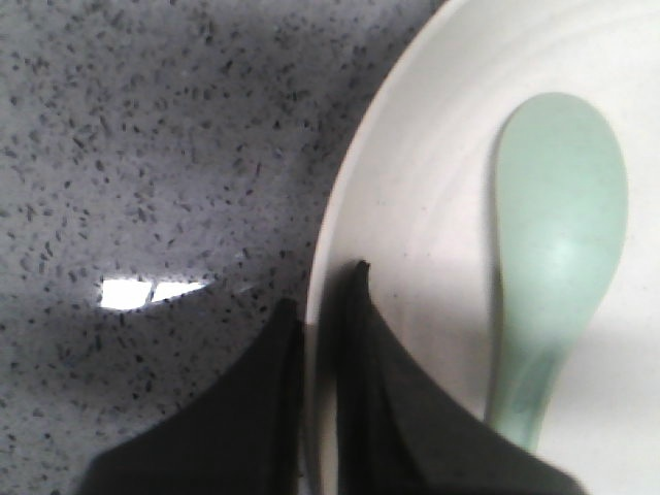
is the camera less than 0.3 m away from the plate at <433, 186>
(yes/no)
yes

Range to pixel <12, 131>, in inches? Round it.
~5 in

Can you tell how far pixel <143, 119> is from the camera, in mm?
~135 mm

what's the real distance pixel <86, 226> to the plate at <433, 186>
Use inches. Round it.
~4 in

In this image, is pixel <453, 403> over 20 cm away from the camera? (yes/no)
no

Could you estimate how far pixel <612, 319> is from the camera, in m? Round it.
~0.15 m

